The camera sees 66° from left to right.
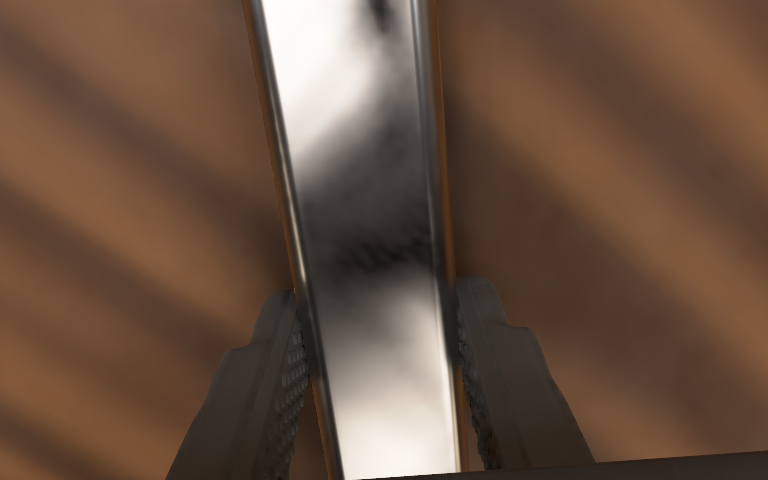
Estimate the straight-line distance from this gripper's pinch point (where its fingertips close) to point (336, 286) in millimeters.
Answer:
27

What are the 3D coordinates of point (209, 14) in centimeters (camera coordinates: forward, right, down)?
(14.5, -4.3, -5.5)

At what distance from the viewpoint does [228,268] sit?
169mm

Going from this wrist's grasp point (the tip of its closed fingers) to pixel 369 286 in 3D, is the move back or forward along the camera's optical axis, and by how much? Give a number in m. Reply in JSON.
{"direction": "back", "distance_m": 0.023}

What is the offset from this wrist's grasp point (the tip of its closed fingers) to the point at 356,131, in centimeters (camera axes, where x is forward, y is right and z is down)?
(-3.6, -0.5, -4.4)

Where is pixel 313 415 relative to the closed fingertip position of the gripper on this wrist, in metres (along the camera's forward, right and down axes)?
(0.025, -0.022, 0.035)

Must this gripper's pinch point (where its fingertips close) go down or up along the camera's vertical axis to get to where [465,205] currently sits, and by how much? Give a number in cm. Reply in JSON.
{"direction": "up", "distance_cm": 3.0}

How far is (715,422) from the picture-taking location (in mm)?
189

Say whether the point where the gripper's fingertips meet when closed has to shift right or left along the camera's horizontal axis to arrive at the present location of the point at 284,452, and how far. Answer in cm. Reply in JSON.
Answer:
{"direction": "left", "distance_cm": 1.9}

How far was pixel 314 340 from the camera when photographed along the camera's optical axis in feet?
0.476

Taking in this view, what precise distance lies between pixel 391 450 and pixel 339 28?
106mm

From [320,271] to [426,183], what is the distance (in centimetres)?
3.2

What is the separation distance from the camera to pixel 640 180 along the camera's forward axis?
0.160 metres

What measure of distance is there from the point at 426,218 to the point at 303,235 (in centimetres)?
2.8

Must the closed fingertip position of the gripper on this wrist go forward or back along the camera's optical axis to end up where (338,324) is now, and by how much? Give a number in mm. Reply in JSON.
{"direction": "back", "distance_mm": 20}

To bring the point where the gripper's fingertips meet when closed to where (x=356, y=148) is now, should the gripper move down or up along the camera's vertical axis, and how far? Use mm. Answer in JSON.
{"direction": "up", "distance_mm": 40}

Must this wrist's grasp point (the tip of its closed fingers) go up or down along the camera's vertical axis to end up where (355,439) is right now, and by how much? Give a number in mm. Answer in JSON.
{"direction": "down", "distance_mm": 32}

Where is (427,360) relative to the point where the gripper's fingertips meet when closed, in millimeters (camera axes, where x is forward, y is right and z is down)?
(-16, 12, 9)

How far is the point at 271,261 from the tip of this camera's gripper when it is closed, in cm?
3.5

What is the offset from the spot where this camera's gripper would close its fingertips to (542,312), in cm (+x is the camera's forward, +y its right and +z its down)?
(1.2, 4.8, 0.1)
